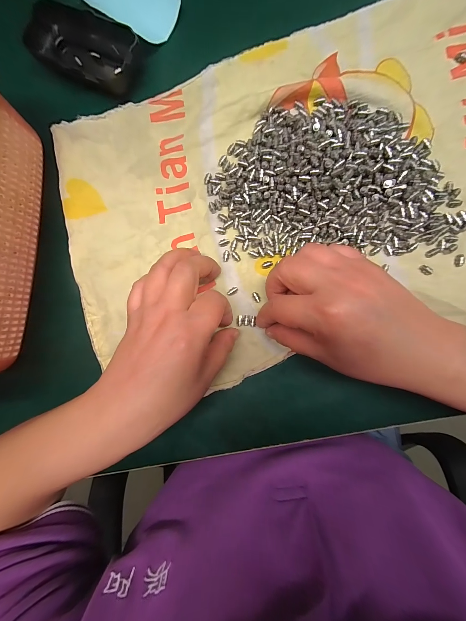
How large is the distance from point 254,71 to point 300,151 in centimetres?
10.6

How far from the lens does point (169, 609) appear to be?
0.141 meters

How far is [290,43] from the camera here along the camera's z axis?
8.79 inches

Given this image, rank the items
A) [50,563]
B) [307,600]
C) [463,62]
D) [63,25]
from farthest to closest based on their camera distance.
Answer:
[63,25] → [463,62] → [50,563] → [307,600]

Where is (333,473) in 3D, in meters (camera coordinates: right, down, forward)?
(0.086, 0.139, 0.203)

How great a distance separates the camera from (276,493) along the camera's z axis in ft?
0.645

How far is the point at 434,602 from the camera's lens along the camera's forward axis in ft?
0.465

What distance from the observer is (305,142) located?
0.661 feet

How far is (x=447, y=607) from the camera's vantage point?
0.457ft

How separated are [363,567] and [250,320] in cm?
18.7

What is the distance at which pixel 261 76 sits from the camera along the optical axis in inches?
9.01

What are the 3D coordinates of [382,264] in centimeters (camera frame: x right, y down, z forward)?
(13.3, -4.1, 21.3)

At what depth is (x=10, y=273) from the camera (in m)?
0.208

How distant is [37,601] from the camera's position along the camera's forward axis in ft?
0.487

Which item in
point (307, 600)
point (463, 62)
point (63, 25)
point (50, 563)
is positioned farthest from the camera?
point (63, 25)

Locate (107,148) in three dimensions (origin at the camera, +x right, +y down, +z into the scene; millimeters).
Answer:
(-127, -164, 241)

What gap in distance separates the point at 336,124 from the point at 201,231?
0.491 feet

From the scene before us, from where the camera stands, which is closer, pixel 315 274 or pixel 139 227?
pixel 315 274

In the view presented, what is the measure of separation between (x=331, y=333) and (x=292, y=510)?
14.6 cm

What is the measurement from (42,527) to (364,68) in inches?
18.72

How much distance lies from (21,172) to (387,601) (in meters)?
0.413

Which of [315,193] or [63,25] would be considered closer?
[315,193]

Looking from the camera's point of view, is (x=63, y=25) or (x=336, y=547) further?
(x=63, y=25)
